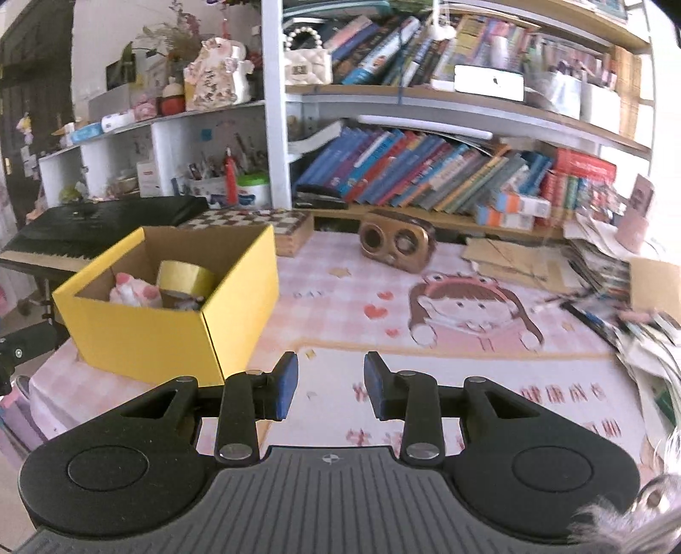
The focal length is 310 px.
i need the depth for the spot at x=362, y=193
In millimeters, please. No need to be exact. Format: JSON Answer: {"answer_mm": 742}
If I'm looking through this camera, how far away is the spot at x=257, y=14? In millimeters, please. No need to be exact. Format: JSON Answer: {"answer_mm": 651}
i need the depth for the spot at x=460, y=260
In millimeters, please. No need to be exact. Format: JSON Answer: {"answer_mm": 590}
What is the depth value of the spot at x=125, y=335? In millimeters, please. No need to be exact. Format: JSON Answer: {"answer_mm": 283}
Which has the larger depth value, the spot at x=310, y=410 or the spot at x=309, y=228? Format: JSON Answer: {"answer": "spot at x=309, y=228"}
For this image, determine the depth of the spot at x=312, y=330. In millimeters, please. No need to be exact. Format: JSON Answer: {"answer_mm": 419}
I'd like to know the distance between the spot at x=125, y=335 and the spot at x=362, y=193. In millimeters, please. No need to be exact. Format: JSON Answer: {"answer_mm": 609}
